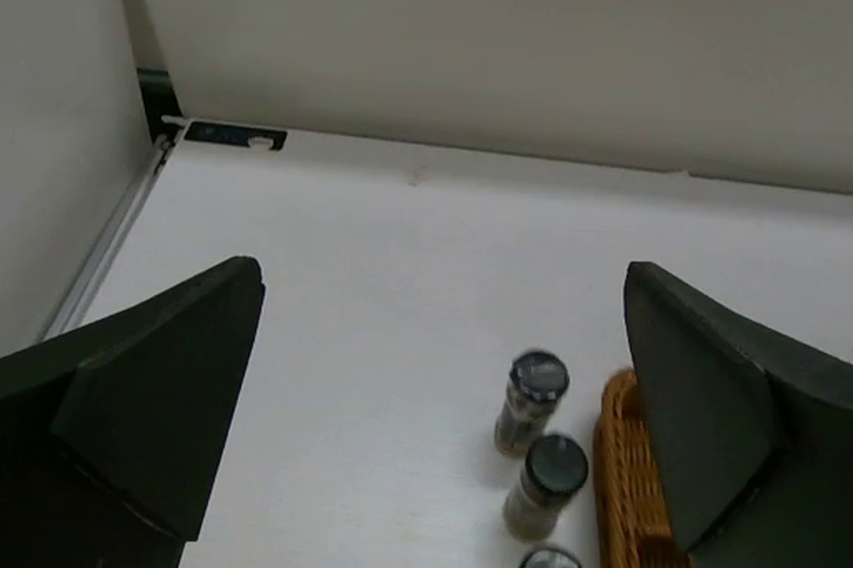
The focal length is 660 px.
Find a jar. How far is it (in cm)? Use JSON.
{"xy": [553, 473], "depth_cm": 40.5}
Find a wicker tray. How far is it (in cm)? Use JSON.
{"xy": [658, 565], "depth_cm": 46.2}
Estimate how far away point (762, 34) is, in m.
0.644
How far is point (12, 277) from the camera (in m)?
0.552
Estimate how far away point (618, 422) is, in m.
0.482
